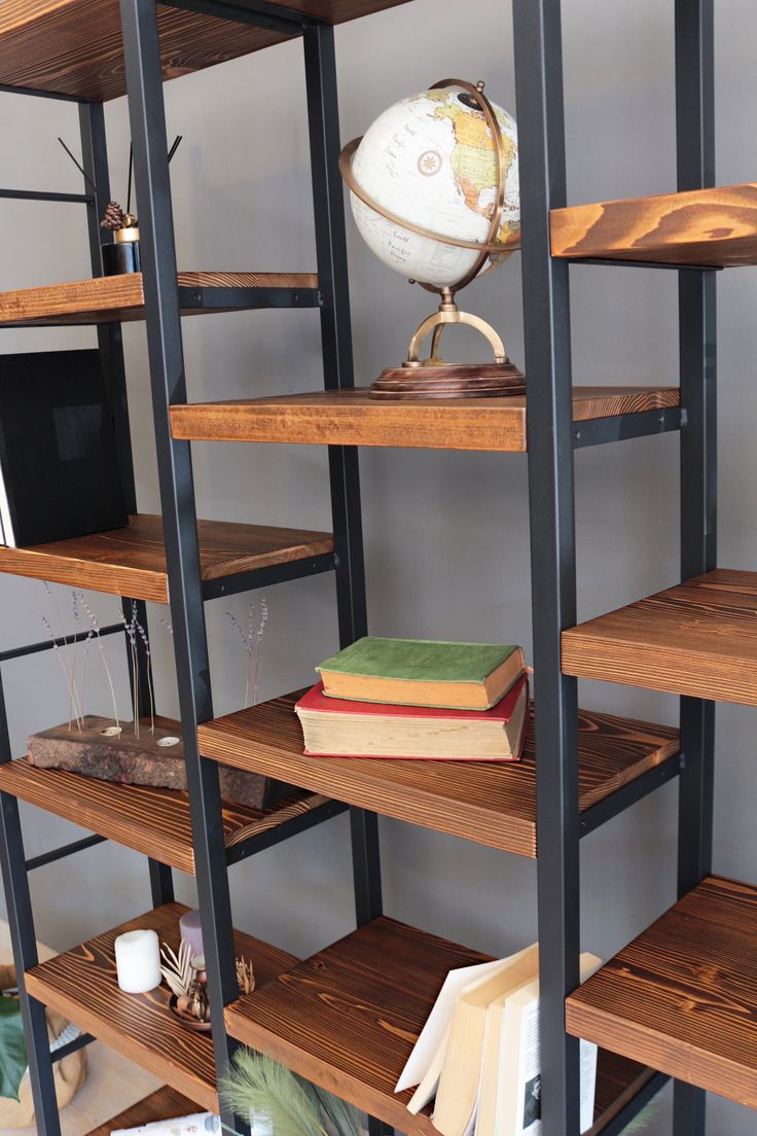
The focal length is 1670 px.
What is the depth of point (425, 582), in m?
2.450
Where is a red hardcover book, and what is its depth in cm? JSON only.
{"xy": [413, 730], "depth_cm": 189.1}
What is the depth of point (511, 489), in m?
2.296
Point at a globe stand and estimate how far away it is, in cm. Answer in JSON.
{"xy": [448, 373], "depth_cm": 178.7}
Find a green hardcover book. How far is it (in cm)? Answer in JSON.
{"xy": [423, 672], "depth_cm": 190.8}
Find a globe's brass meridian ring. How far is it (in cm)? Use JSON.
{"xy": [500, 163], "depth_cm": 173.3}
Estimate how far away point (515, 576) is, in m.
2.319
